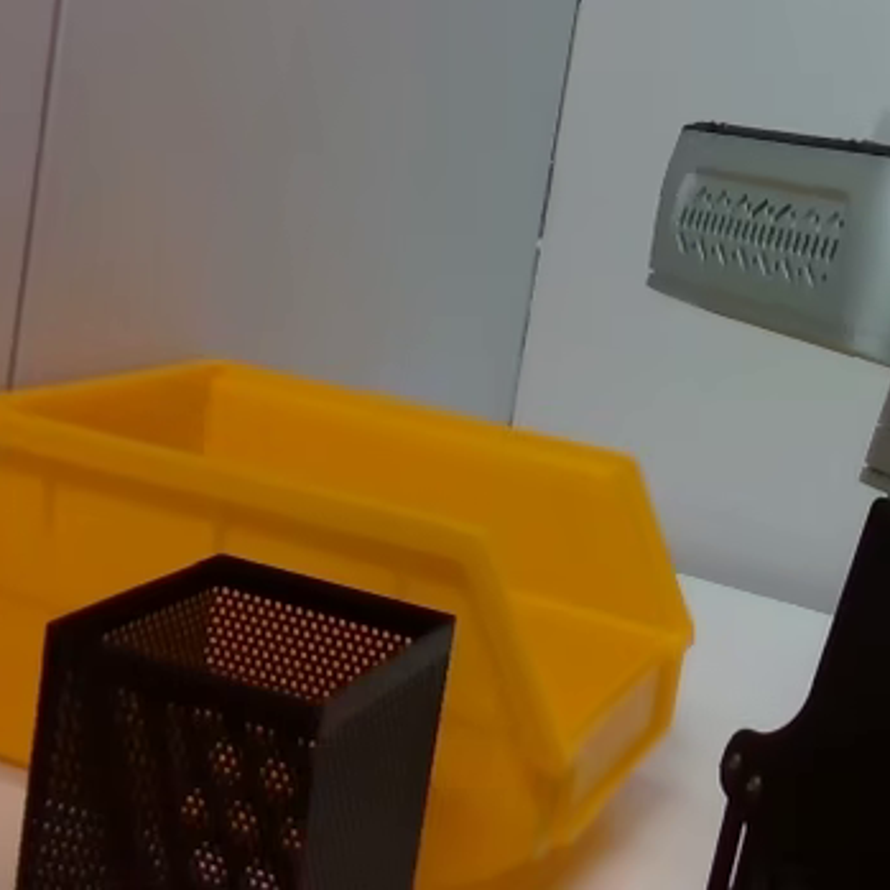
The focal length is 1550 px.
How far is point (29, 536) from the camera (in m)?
0.50
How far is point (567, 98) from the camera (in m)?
0.89
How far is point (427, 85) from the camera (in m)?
0.75
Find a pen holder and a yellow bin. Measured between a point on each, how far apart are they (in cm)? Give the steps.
Pen holder: at (235, 740), depth ≈ 34.4 cm
Yellow bin: at (312, 511), depth ≈ 46.3 cm
Difference across the image ≈ 3.5 cm
Depth difference = 46.3 − 34.4 = 11.9 cm
Distance = √(difference across the image² + depth difference²) = √(3.5² + 11.9²) = 12.4 cm
